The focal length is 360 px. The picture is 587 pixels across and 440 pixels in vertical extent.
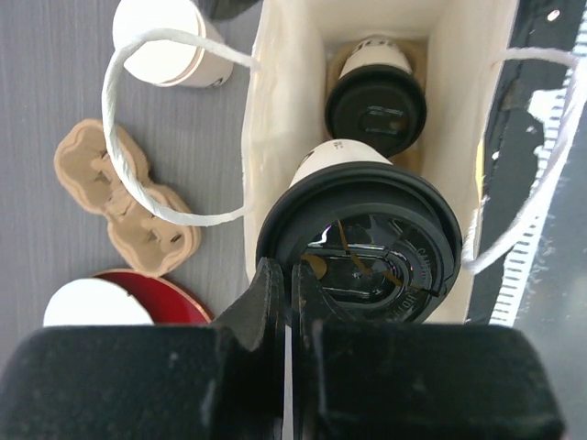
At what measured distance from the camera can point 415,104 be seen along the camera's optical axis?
29.5 centimetres

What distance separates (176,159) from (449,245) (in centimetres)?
42.8

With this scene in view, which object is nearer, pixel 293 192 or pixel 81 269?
pixel 293 192

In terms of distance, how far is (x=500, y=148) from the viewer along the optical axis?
406mm

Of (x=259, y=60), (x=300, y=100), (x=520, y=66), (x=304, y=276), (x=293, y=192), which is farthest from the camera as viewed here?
(x=520, y=66)

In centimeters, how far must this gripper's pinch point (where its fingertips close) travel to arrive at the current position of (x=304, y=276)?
3.1

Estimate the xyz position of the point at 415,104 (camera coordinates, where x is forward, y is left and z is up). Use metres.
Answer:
(0.294, -0.100, 0.097)

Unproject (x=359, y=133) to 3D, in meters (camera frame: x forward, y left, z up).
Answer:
(0.318, -0.057, 0.078)

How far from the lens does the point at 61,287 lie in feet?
1.731

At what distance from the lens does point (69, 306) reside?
21.25 inches

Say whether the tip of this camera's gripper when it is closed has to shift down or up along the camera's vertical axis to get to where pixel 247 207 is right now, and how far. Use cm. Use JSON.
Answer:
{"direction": "up", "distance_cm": 2.7}

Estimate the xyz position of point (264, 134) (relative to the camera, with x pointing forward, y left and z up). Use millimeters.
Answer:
(224, 18, 55)

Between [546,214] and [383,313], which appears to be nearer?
[383,313]

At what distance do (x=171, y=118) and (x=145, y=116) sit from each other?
0.132 ft

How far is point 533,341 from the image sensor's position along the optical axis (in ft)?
1.453

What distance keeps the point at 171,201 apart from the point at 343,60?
26.0cm

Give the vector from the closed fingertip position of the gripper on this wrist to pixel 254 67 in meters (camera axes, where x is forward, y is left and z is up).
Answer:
(0.040, 0.018, 0.100)

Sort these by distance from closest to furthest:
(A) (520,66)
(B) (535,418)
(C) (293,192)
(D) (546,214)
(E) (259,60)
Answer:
(B) (535,418)
(C) (293,192)
(E) (259,60)
(A) (520,66)
(D) (546,214)

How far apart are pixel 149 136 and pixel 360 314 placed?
0.439 metres

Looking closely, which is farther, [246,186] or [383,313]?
[246,186]

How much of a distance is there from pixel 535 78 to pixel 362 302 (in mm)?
375

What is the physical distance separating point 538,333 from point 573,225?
0.456 feet

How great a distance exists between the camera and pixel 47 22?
49.5 centimetres

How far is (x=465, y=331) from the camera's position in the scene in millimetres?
34

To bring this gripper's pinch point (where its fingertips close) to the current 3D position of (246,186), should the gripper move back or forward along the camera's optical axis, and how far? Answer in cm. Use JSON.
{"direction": "forward", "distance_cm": 6.0}

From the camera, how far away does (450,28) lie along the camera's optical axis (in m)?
0.283

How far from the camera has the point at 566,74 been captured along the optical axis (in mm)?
377
